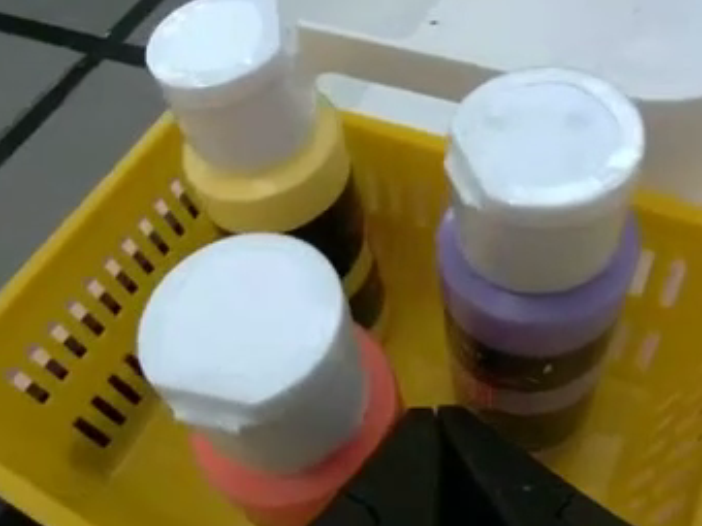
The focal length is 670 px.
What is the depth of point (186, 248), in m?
0.189
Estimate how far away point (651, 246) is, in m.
0.141
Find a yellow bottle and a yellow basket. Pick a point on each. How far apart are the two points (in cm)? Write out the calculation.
Yellow bottle: at (261, 124), depth: about 11.9 cm
Yellow basket: at (36, 409), depth: about 16.2 cm
Offset across the image: about 8.4 cm
Depth offset = 16.2 - 11.9 = 4.3 cm
Straight-line distance = sqrt(offset across the image^2 + depth offset^2) = sqrt(8.4^2 + 4.3^2) = 9.4 cm
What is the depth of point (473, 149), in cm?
9.0
